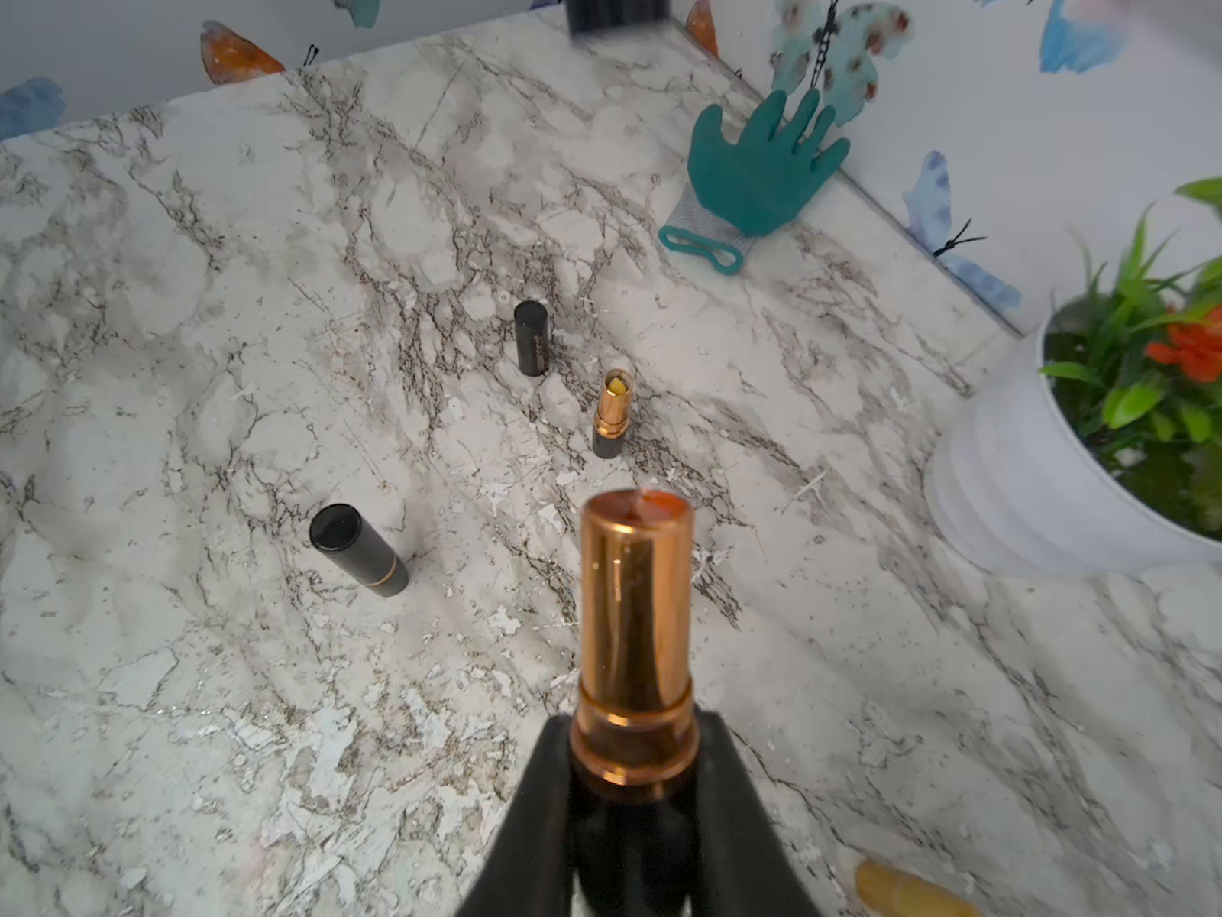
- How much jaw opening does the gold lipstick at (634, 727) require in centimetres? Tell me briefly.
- Around 1.6cm across.
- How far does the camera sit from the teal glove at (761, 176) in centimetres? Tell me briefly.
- Around 43.2cm.
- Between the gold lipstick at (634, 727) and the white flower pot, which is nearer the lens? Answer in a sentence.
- The gold lipstick is the nearer one.
